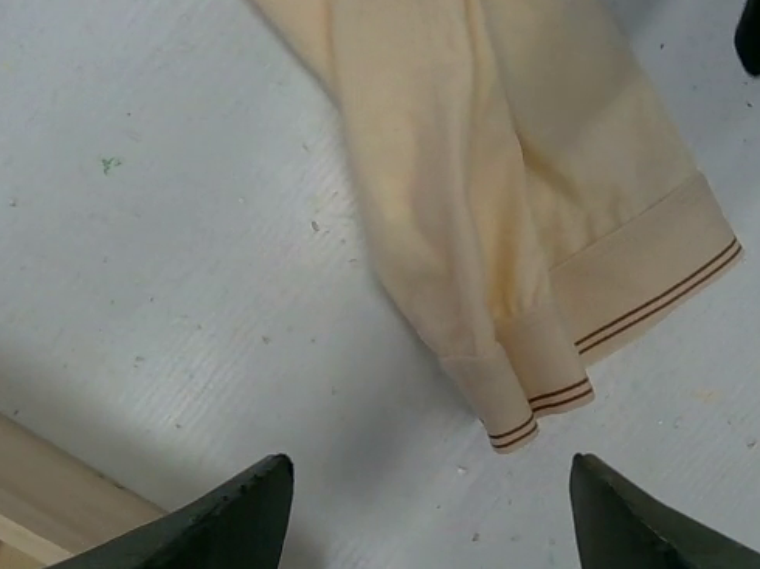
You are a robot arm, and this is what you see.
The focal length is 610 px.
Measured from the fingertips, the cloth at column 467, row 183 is 93 mm away.
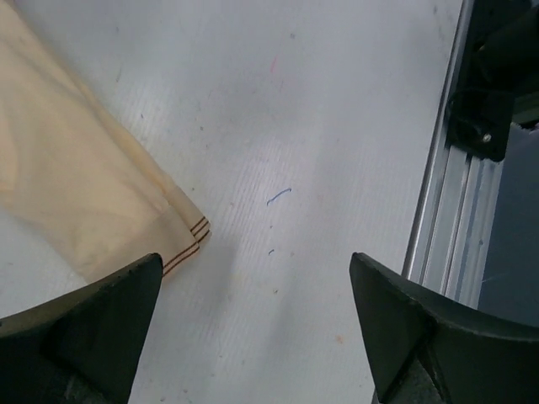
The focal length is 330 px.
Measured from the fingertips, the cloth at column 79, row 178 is 133 mm away.
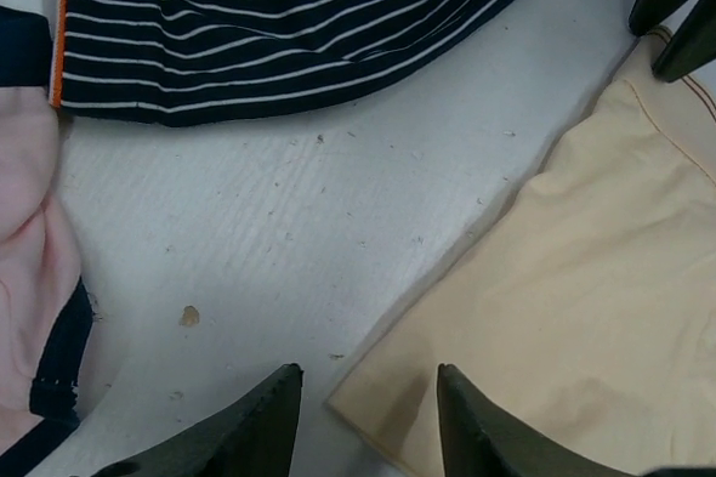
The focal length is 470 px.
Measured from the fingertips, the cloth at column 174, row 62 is 110 mm away.
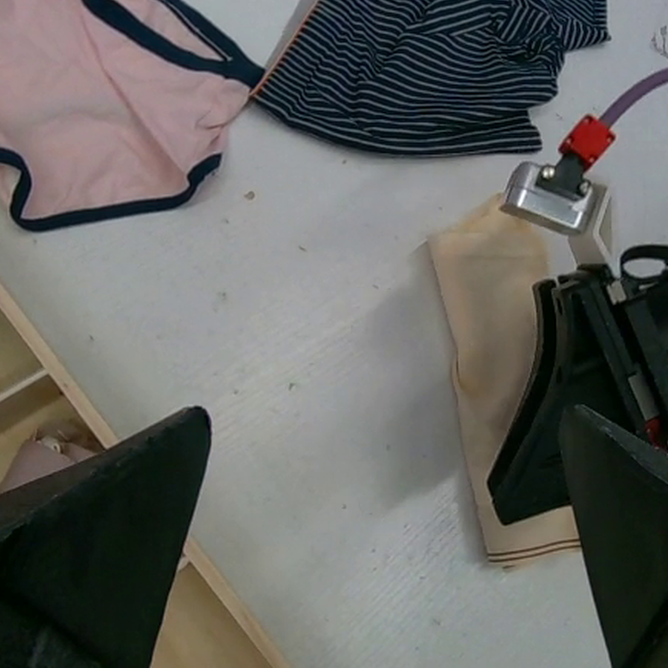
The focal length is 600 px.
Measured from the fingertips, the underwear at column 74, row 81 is 333 mm away.
